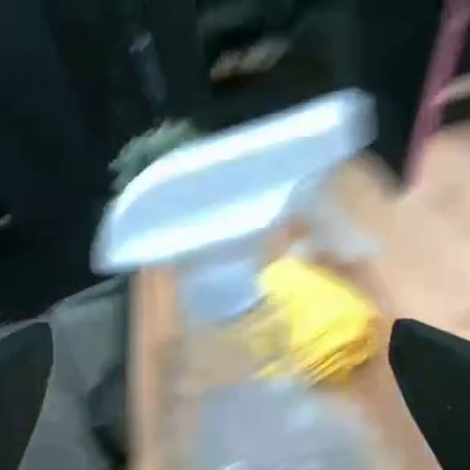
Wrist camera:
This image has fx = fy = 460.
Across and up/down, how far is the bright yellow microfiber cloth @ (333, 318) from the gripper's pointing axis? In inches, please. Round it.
right 5, down 5
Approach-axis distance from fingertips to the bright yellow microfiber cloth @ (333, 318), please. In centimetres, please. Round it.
27
